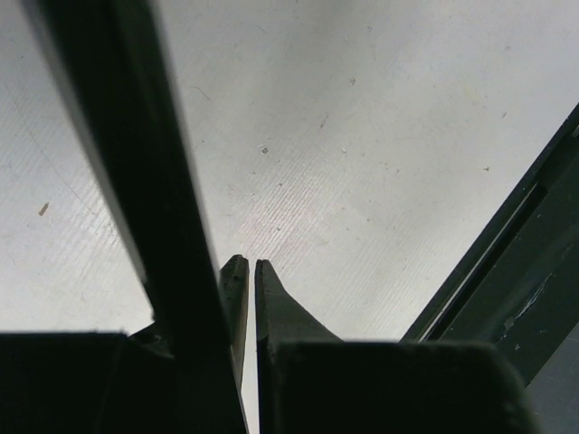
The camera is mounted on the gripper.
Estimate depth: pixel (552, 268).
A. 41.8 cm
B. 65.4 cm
A.
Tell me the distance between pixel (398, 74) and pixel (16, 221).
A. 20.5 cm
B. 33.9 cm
B.
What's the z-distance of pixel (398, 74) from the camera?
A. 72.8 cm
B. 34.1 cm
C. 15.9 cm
B.
